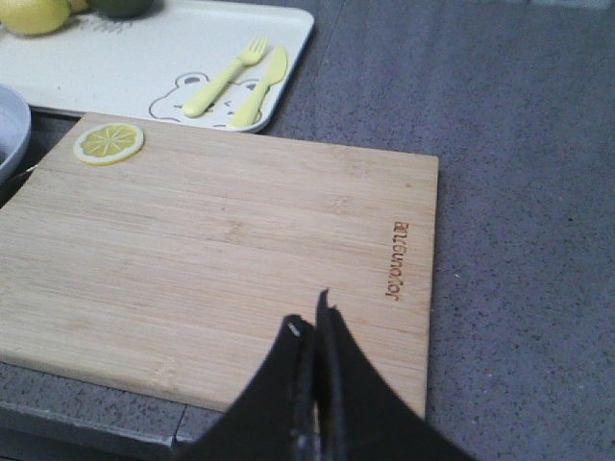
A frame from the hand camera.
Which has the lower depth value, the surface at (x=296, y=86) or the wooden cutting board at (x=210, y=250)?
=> The wooden cutting board at (x=210, y=250)
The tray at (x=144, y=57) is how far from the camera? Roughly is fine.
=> 22 inches
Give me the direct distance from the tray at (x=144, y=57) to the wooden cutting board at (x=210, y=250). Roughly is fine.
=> 13 inches
